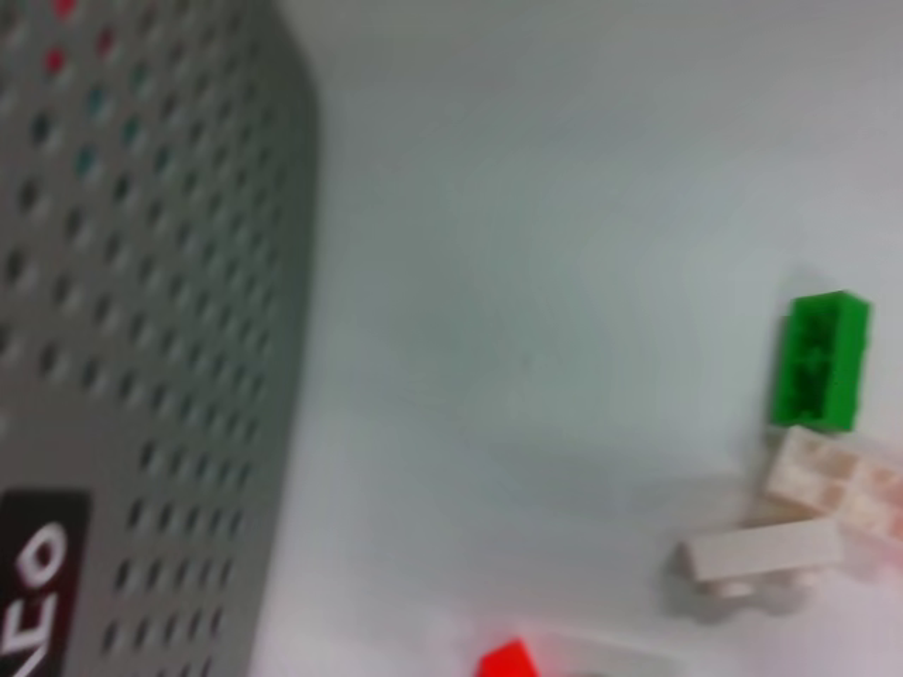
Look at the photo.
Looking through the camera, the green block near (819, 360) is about 20.0 centimetres away.
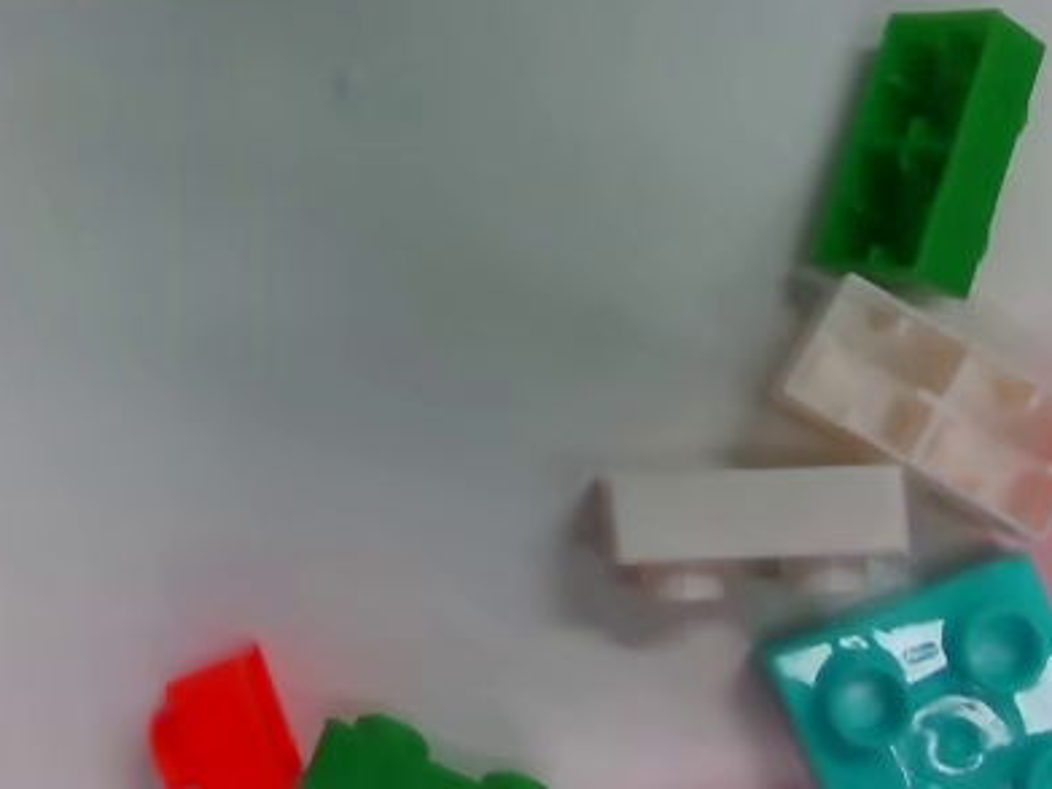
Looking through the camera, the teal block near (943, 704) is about 18.0 centimetres away.
